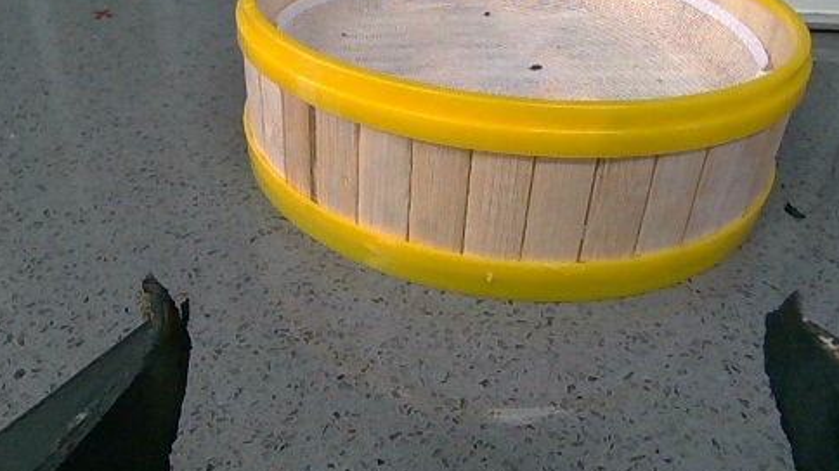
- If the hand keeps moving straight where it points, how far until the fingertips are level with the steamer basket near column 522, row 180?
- 93mm
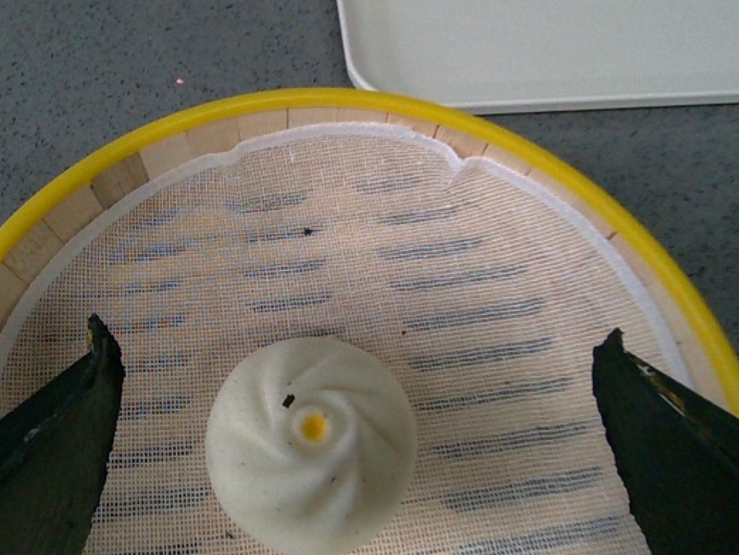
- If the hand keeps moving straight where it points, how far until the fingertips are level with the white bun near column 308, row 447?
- 16mm
